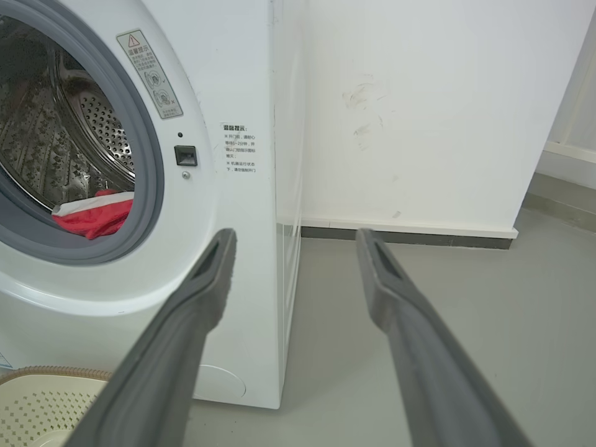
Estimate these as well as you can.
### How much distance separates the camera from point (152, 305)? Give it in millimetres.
428

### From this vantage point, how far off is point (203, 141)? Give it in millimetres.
320

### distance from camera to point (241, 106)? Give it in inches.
11.1

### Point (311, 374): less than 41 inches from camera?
Yes.

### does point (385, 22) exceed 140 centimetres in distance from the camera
No.

